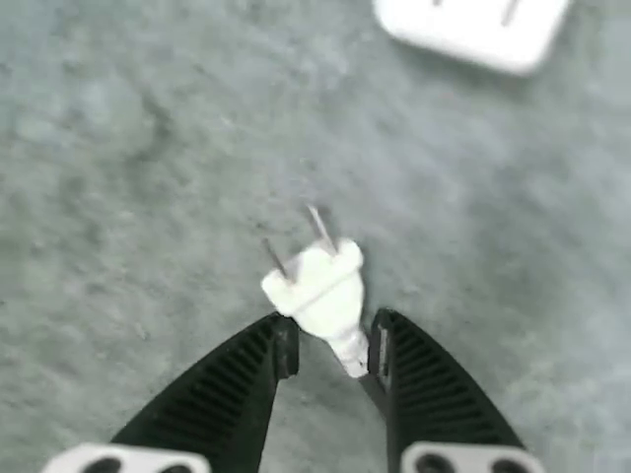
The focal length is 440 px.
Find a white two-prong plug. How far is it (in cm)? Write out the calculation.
Position in the image: (314, 279)
Edge pixels: (302, 329), (363, 262)
Size in the image = sqrt((363 - 302)**2 + (329 - 262)**2) = 91 px
Actual size ~ 2.4 cm
Depth = focal length * actual size / size in the image = 440 * 2.4 / 91 = 11.6 cm
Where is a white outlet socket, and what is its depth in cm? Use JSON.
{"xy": [472, 28], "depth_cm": 7.8}
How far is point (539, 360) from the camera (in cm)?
13.3
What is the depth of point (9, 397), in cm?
14.6
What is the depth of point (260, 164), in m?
0.109
